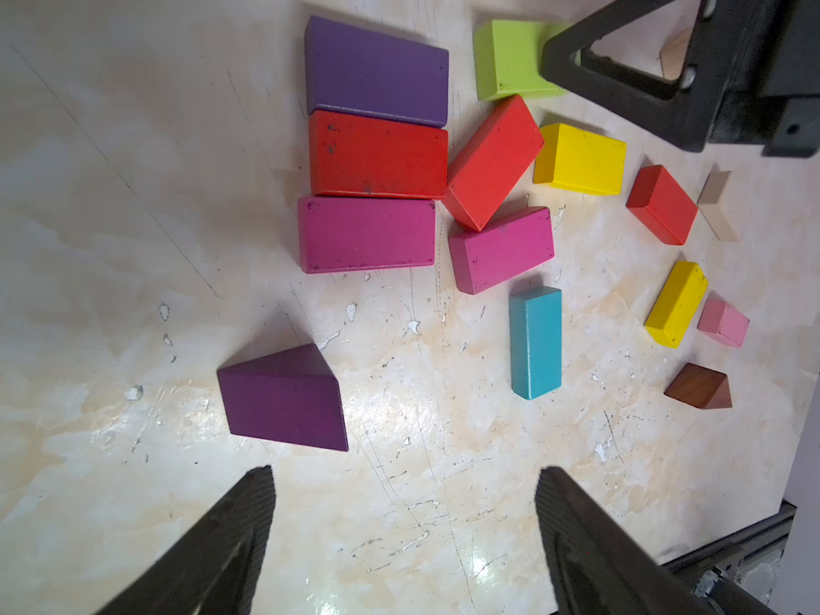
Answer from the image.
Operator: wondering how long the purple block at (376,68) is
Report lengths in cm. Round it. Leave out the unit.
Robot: 6
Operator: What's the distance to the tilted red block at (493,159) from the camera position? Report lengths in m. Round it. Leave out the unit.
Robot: 0.17
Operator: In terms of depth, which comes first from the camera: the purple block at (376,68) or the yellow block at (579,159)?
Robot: purple block
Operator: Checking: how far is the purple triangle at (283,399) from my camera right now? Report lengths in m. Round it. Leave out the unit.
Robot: 0.13
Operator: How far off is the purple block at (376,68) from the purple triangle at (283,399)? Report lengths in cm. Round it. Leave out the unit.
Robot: 13
